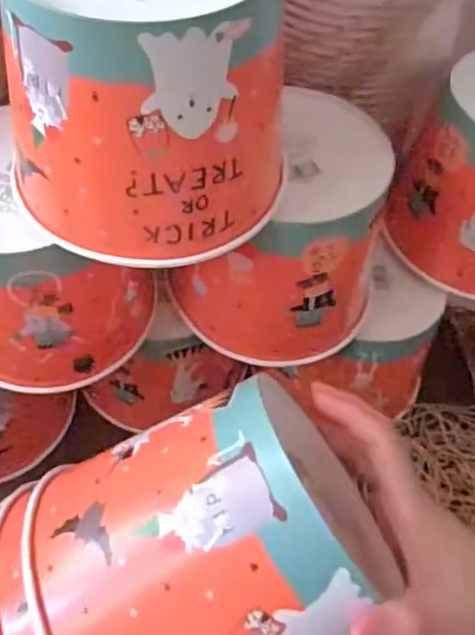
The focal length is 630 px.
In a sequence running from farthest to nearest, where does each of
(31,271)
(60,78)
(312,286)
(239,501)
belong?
(312,286) → (31,271) → (239,501) → (60,78)

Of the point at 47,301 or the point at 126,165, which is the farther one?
the point at 47,301

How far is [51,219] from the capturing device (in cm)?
33.2

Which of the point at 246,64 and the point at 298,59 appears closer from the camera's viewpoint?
the point at 246,64

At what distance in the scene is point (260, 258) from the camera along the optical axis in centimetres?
38.6

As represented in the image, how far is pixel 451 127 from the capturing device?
0.444 m

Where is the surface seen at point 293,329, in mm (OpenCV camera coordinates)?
(38, 7, 440)

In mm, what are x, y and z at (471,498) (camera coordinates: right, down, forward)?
(191, 147, 551)

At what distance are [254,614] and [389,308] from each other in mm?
289

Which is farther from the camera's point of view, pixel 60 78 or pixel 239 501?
pixel 239 501

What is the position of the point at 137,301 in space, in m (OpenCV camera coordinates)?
(-0.071, -0.012, 0.438)

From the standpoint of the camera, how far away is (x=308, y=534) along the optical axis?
0.278m

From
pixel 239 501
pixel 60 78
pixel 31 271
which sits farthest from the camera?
pixel 31 271

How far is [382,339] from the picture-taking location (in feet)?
1.627

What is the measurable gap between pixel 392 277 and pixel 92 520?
0.324m

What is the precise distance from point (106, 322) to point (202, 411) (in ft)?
0.392

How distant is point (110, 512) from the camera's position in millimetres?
305

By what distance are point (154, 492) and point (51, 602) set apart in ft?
0.215

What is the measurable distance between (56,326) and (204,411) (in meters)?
0.125

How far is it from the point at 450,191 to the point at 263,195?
0.186 metres

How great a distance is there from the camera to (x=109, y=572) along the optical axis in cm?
29.0

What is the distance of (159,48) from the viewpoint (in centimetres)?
24.0

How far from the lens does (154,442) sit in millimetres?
329
